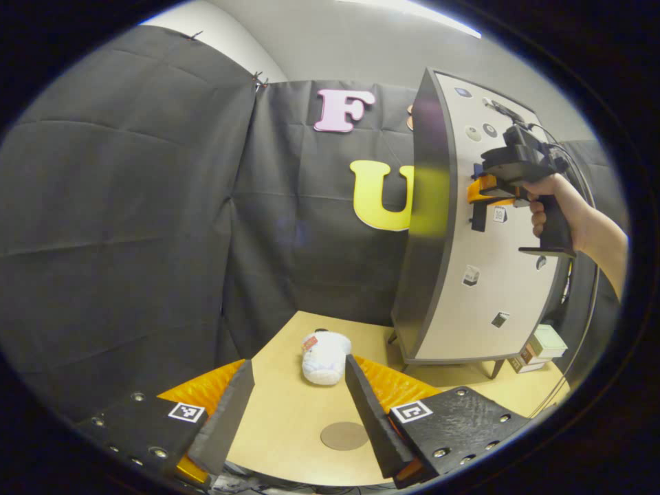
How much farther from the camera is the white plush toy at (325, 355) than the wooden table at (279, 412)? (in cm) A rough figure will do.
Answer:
15
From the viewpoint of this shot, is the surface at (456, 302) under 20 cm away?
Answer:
no
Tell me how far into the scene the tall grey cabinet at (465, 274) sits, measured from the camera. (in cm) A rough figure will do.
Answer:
40
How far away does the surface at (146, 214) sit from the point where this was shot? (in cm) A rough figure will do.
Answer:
51
